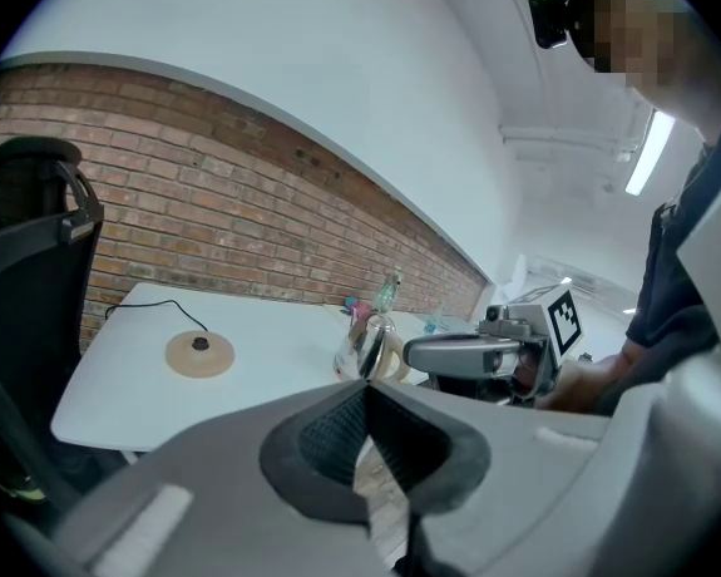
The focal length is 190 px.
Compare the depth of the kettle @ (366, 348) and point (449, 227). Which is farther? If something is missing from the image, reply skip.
Point (449, 227).
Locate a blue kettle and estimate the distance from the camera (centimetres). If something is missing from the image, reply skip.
skip
